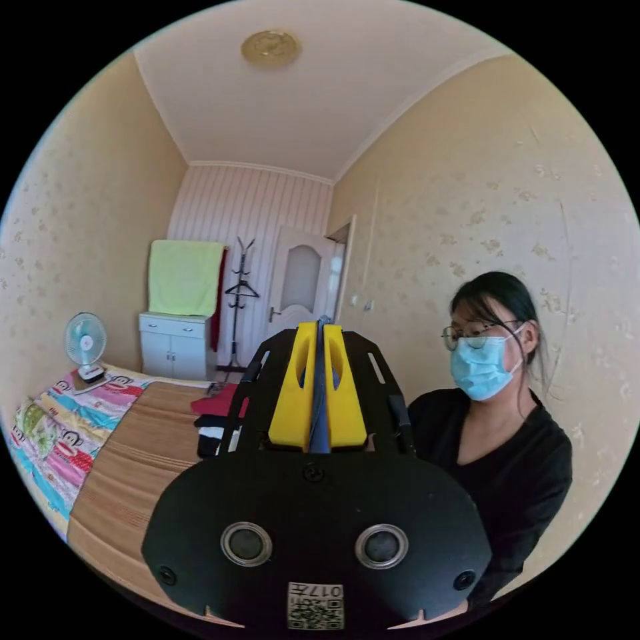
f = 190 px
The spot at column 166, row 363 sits 175 cm from the camera.
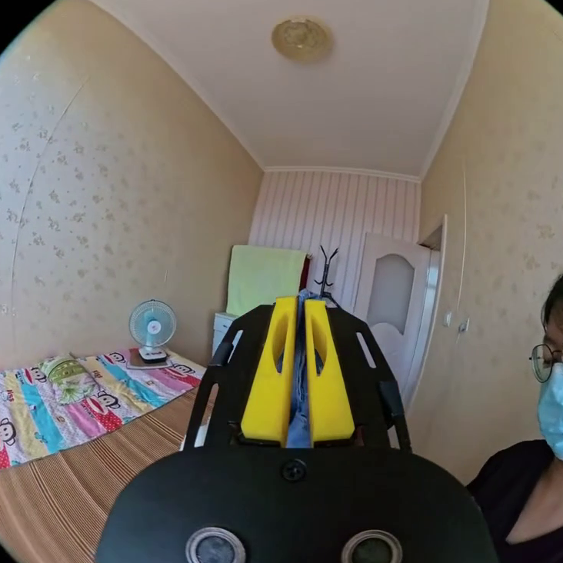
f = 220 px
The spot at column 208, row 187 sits 215 cm from the camera.
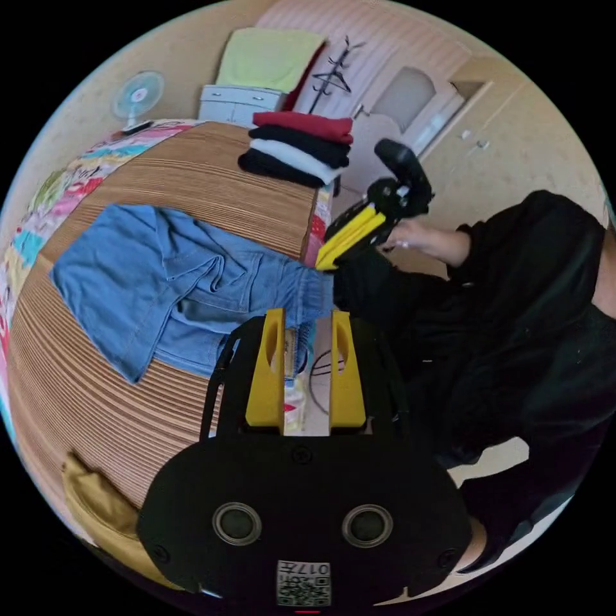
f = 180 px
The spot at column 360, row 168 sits 185 cm from the camera.
